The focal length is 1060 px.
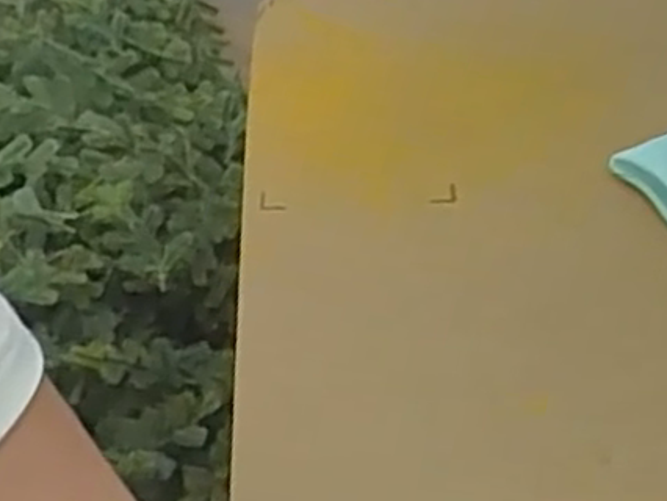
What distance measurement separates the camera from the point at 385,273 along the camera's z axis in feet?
1.585

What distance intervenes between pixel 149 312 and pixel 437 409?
0.415 m

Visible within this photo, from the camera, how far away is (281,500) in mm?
411

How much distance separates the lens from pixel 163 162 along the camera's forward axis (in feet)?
2.802

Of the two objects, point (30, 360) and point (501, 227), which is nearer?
point (30, 360)

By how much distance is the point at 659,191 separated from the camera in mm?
489

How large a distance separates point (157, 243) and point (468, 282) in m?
0.356

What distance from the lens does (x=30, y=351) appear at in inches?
13.70

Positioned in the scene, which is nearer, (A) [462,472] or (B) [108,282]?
(A) [462,472]

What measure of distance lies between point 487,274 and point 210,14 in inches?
27.59

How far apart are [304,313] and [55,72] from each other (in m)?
0.536

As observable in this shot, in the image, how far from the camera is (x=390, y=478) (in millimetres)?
414

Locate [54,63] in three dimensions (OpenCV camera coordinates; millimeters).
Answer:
(-247, -166, 935)

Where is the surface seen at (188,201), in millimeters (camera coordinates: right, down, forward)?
(-116, -40, 856)

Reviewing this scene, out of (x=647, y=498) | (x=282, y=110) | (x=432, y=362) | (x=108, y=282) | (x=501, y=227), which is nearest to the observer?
(x=647, y=498)

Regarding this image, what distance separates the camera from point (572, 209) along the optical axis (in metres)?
0.497

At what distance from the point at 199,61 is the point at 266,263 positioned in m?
0.607

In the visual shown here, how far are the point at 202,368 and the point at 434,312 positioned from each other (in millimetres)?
371

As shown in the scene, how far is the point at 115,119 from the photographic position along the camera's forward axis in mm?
867

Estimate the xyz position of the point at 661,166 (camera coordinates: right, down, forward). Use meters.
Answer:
(0.155, -0.040, 0.494)

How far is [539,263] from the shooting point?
1.564 feet

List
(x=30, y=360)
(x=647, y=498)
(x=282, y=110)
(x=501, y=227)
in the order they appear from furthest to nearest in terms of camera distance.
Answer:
1. (x=282, y=110)
2. (x=501, y=227)
3. (x=647, y=498)
4. (x=30, y=360)
